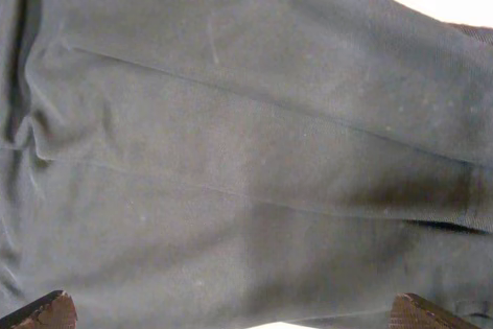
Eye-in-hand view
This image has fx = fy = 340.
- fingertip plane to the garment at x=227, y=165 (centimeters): 14
